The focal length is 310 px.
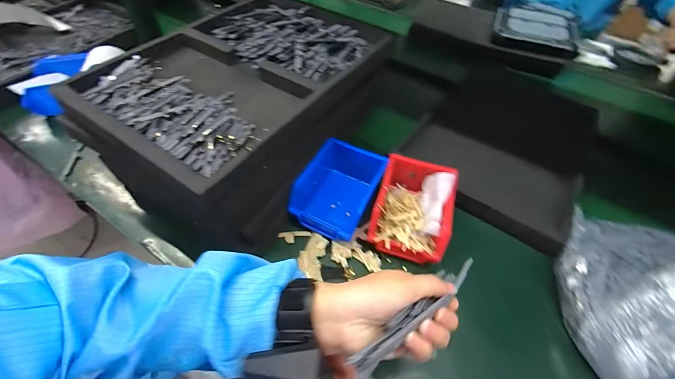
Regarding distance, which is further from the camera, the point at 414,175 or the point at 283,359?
the point at 414,175

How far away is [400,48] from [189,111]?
73.5cm

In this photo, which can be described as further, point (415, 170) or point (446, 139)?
point (446, 139)

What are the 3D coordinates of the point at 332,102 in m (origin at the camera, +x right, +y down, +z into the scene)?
(-0.008, -0.127, 0.447)

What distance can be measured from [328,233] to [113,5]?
89.8cm

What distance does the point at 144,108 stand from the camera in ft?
1.298

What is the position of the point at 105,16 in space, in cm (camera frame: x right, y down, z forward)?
(-62.6, -46.7, 82.4)

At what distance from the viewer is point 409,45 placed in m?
0.917

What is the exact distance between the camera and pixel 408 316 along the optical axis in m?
0.262

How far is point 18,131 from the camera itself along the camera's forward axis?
2.083 feet

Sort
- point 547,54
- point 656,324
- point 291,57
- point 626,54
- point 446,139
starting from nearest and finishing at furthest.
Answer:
point 656,324 → point 291,57 → point 446,139 → point 547,54 → point 626,54

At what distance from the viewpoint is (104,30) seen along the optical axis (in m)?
0.768

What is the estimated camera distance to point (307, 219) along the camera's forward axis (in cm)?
46.0

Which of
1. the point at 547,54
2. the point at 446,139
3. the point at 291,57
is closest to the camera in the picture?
the point at 291,57

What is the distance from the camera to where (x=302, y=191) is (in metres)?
0.471

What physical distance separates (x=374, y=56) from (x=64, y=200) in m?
1.032

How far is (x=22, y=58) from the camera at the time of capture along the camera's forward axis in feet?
2.228

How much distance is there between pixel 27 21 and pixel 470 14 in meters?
1.275

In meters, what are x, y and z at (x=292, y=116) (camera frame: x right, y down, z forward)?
(-0.055, -0.091, 0.379)

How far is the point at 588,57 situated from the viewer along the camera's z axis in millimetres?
901

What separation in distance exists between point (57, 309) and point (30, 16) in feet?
2.991

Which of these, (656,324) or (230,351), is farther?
(656,324)

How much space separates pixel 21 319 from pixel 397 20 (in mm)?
1133
